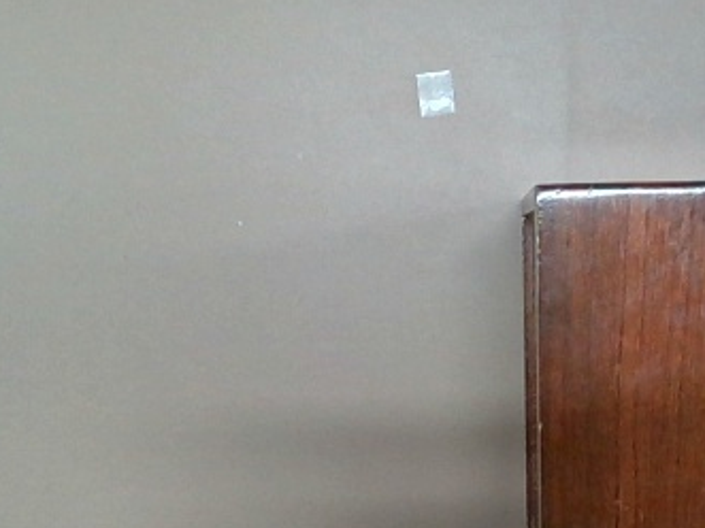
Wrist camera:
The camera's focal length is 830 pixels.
Is it the case that the spot at (567, 394) is closer to the camera than the spot at (5, 331)? Yes.
depth from camera for the spot at (60, 388)
Give it in inches. 25.2
Tell me how far it is between the spot at (5, 331) and the spot at (252, 186). Give it in inches. 8.4
I'd like the distance from the camera to the spot at (99, 86). Give it in inches. 24.6
the depth at the spot at (350, 269), in inches? 23.7
What's the z-distance of the spot at (150, 158) from the camera, in inches? 24.5
